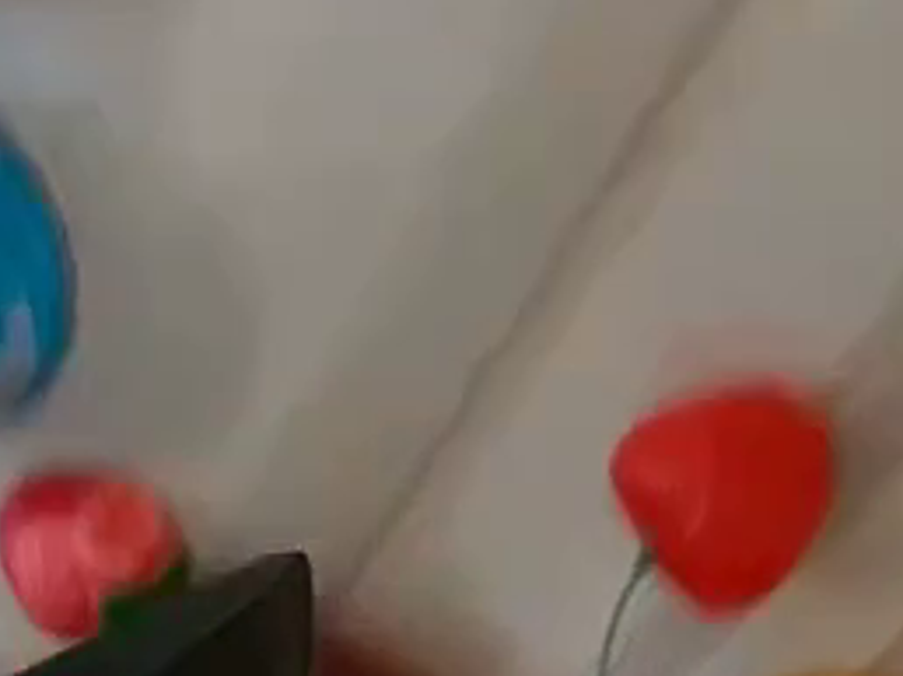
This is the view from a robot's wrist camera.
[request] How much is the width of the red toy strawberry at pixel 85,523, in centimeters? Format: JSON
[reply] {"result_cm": 3.8}
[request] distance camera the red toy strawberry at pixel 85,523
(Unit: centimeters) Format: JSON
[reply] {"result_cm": 25.8}
